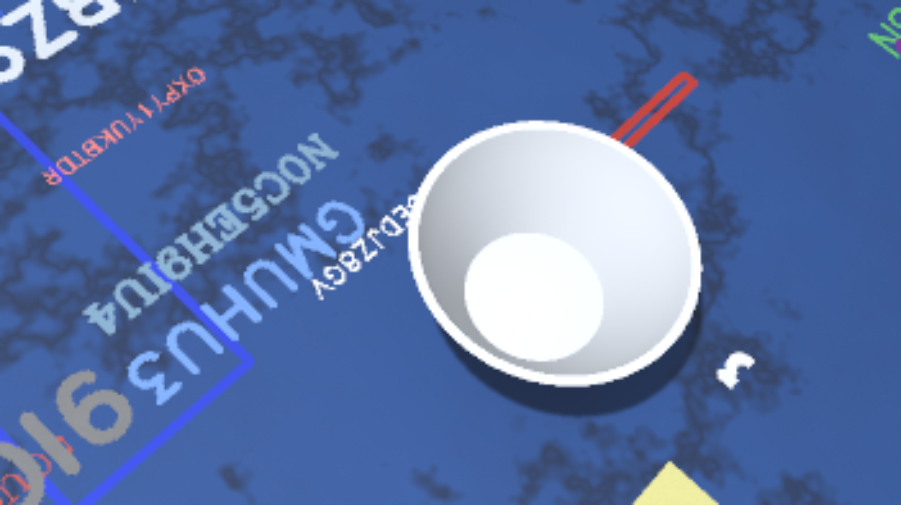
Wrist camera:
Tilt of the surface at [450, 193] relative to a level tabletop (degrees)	63
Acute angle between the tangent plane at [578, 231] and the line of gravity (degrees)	32
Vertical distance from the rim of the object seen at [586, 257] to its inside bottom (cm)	3.6
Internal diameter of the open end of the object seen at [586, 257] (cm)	8.8
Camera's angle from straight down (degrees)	29
